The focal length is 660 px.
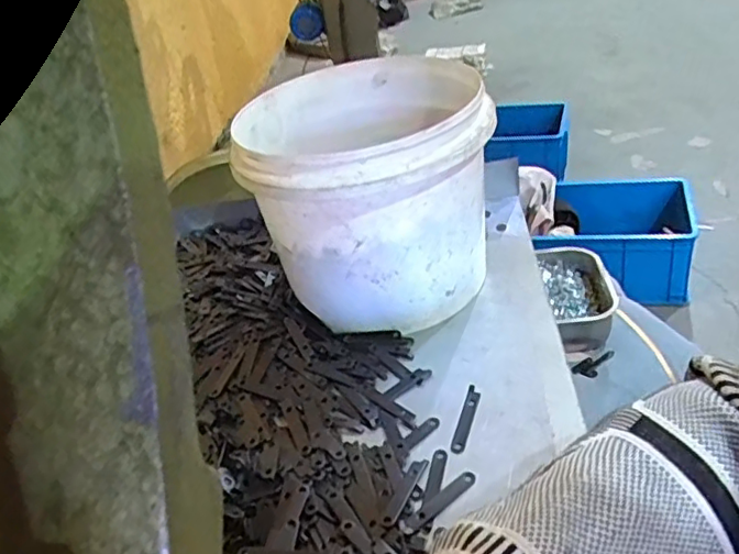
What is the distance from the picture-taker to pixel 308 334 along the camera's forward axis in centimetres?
50.3

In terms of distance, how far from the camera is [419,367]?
0.460 m

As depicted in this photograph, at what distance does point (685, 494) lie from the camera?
255 mm

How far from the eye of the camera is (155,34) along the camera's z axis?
98.09 inches

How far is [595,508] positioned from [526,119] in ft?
6.939

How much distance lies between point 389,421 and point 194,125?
2.627 m

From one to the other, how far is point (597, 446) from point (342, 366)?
222 millimetres

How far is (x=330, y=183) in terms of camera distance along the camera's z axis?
0.412m

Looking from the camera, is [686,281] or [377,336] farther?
[686,281]

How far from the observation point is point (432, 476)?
1.253 feet

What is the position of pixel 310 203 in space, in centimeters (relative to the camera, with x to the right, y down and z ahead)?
(-3.8, -4.8, 42.8)

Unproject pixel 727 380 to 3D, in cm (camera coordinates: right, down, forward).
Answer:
(16.0, 4.7, 29.5)

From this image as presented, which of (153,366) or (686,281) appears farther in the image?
(686,281)

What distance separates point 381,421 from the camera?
0.424 metres

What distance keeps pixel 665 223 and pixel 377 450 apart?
1.817 m

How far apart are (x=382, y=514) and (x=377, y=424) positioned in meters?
0.073

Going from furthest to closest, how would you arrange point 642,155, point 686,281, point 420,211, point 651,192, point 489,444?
point 642,155 > point 651,192 > point 686,281 > point 420,211 > point 489,444

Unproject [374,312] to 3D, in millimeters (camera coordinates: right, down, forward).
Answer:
(4, 26, 482)

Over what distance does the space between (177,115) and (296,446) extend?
98.54 inches

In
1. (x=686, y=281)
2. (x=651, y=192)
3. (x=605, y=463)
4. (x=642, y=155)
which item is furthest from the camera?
(x=642, y=155)

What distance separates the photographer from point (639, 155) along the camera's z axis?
246.1 centimetres

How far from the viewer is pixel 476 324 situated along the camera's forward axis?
491 millimetres

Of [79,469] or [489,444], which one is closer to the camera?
[79,469]
